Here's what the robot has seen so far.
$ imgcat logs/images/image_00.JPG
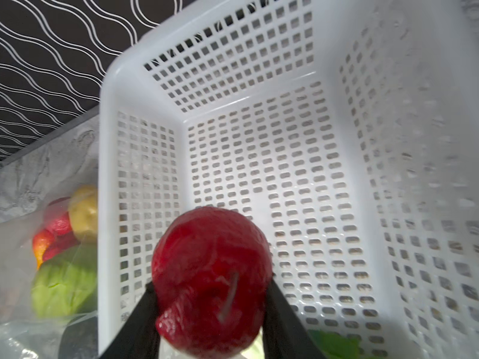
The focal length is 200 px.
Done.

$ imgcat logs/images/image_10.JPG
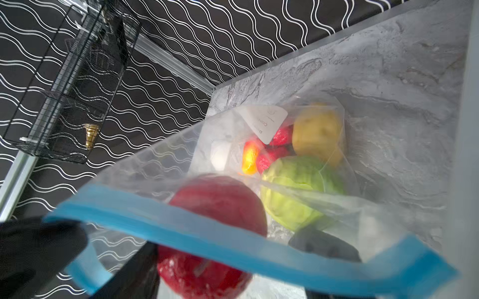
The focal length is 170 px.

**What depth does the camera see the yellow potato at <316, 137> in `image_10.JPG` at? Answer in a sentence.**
The z-distance from the camera to the yellow potato at <316, 137> in `image_10.JPG` is 0.222 m.

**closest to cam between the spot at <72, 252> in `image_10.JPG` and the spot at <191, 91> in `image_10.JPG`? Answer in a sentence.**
Of the spot at <191, 91> in `image_10.JPG` and the spot at <72, 252> in `image_10.JPG`, the one nearer the lens is the spot at <72, 252> in `image_10.JPG`.

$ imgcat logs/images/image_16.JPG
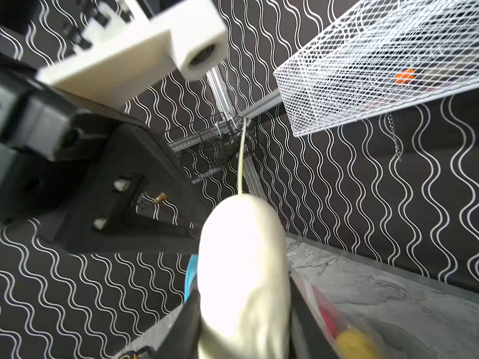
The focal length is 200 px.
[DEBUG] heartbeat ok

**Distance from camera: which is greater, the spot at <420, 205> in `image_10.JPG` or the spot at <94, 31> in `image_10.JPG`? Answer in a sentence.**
Out of the spot at <420, 205> in `image_10.JPG` and the spot at <94, 31> in `image_10.JPG`, the one further from the camera is the spot at <94, 31> in `image_10.JPG`.

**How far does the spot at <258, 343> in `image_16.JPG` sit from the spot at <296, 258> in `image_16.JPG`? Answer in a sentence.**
Going straight from the spot at <296, 258> in `image_16.JPG` to the spot at <258, 343> in `image_16.JPG` covers 0.527 m.

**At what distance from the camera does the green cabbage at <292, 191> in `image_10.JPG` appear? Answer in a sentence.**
The green cabbage at <292, 191> in `image_10.JPG` has a depth from the camera of 0.183 m.

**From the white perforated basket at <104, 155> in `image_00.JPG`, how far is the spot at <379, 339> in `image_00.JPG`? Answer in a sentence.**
The actual distance between the white perforated basket at <104, 155> in `image_00.JPG` and the spot at <379, 339> in `image_00.JPG` is close to 0.293 m.

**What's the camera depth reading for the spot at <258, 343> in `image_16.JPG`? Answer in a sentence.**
From the lens, the spot at <258, 343> in `image_16.JPG` is about 0.062 m away.

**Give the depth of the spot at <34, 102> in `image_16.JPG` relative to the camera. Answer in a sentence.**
The distance from the camera to the spot at <34, 102> in `image_16.JPG` is 0.067 m.

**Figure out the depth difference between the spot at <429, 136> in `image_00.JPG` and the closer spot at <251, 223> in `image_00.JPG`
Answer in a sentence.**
The spot at <429, 136> in `image_00.JPG` is more remote from the camera than the spot at <251, 223> in `image_00.JPG` by 0.036 m.

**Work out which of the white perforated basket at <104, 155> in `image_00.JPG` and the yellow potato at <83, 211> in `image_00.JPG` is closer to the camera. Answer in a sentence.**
Between the white perforated basket at <104, 155> in `image_00.JPG` and the yellow potato at <83, 211> in `image_00.JPG`, the lens is nearest to the white perforated basket.

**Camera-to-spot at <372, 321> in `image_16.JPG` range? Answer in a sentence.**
The spot at <372, 321> in `image_16.JPG` appears at a camera distance of 0.327 m.

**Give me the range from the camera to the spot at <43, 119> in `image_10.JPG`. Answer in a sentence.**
From where the picture was taken, the spot at <43, 119> in `image_10.JPG` is about 0.412 m away.

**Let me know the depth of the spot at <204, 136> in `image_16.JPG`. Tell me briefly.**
The spot at <204, 136> in `image_16.JPG` sits 0.651 m from the camera.

